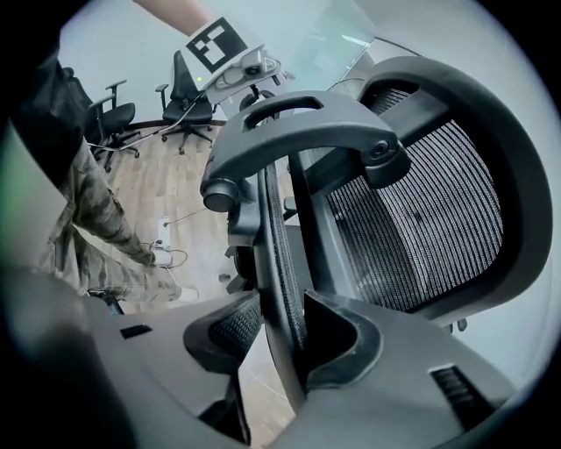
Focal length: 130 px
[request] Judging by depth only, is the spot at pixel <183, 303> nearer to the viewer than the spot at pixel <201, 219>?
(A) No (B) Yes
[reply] (B)
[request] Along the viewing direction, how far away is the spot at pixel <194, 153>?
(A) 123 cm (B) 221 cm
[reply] (A)
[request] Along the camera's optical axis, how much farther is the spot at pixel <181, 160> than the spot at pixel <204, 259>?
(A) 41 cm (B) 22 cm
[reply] (B)
